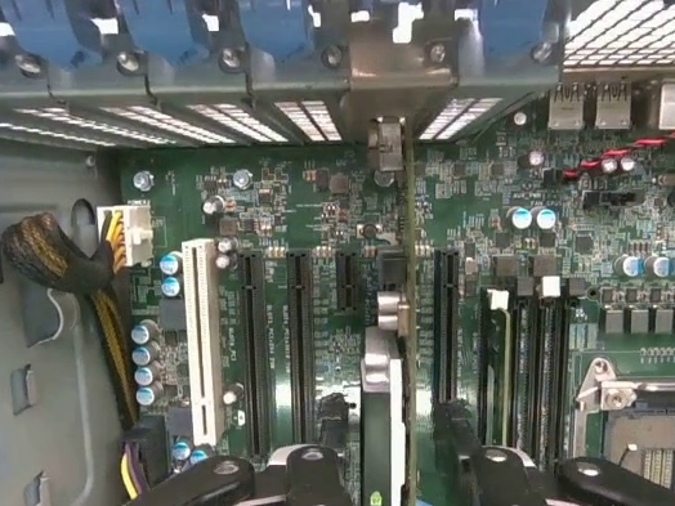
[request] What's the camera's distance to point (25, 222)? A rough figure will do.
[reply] 156 mm.
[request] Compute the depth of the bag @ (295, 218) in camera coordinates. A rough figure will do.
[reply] The camera can't see the bag from here.
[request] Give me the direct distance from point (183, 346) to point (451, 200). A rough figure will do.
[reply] 131 mm.
